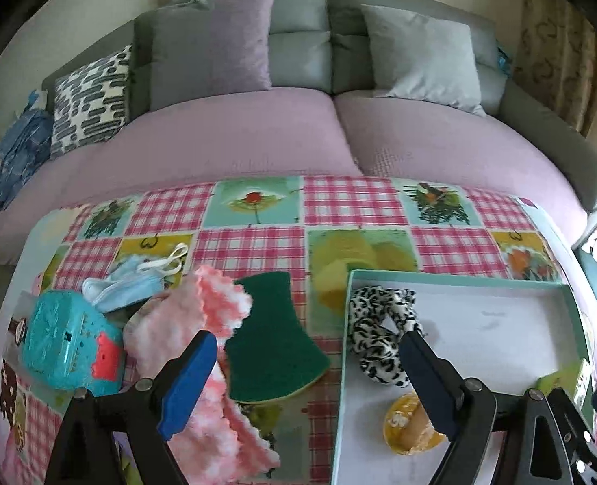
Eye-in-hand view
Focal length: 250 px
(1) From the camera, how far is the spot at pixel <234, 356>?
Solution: ~15.8 cm
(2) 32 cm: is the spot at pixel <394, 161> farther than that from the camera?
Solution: Yes
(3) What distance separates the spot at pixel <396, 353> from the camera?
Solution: ~15.1 cm
